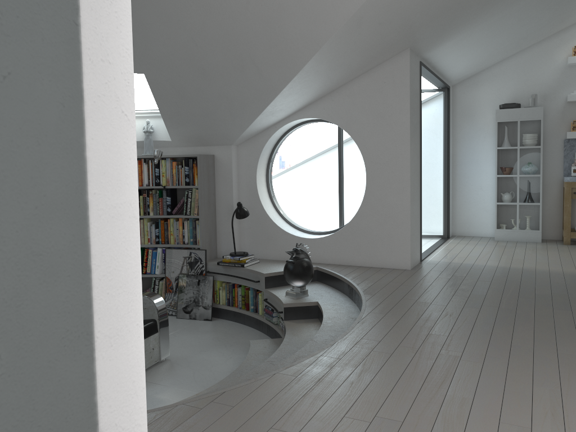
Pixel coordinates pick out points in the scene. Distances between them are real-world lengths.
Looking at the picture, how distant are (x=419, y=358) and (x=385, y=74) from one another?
350cm

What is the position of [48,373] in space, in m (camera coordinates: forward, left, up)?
(1.04, 0.50, -0.36)

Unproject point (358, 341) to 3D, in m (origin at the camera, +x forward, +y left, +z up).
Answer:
(3.34, -0.47, -0.94)

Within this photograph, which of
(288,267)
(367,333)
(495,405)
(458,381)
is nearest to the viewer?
(495,405)

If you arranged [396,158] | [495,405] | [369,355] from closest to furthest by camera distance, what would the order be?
[495,405] → [369,355] → [396,158]

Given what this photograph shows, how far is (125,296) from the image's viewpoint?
48.5 inches

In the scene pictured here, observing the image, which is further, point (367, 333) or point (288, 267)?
point (288, 267)

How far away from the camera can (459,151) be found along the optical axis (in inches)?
321

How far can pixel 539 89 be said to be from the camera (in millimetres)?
7571

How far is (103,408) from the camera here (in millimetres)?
1173

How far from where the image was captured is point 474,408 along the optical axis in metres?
2.39

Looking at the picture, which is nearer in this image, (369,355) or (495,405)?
(495,405)

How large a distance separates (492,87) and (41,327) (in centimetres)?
806

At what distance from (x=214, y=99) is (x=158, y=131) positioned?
4.32 ft

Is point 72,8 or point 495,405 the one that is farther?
point 495,405

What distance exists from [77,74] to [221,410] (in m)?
1.85

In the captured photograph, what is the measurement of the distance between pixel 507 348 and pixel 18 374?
9.71 feet

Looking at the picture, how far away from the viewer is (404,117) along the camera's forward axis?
5.52 m

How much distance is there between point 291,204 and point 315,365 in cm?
2385

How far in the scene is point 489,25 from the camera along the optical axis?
5792 millimetres

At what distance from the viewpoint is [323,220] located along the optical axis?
86.5ft

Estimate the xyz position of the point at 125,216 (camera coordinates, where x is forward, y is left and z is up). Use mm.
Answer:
(1229, 401, -39)

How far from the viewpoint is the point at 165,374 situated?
14.9 feet
